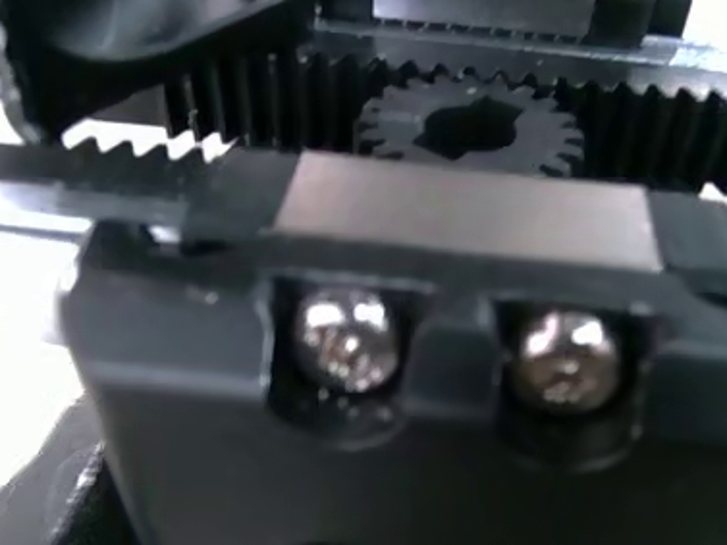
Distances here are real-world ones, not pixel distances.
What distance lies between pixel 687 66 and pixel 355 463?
45 mm

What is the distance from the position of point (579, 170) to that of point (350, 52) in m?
0.023

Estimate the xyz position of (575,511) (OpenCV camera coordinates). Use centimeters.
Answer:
(1.4, 1.6, 4.9)

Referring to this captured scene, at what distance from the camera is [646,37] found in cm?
6.9

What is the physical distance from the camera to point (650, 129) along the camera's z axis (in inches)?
2.60

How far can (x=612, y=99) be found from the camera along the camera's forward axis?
0.065 m

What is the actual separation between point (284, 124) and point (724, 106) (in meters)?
0.038

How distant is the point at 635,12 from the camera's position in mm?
67

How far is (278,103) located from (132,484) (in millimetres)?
35

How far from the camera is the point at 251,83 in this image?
0.068m

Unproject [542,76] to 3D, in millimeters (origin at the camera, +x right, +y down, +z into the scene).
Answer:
(15, -17, 66)

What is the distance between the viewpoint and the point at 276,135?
0.230ft

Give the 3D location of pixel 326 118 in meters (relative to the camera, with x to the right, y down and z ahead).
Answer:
(-0.003, -0.014, 0.070)

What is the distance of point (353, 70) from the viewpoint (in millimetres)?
68

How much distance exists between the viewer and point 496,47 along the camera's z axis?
6.7cm

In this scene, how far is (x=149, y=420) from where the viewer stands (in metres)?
0.050
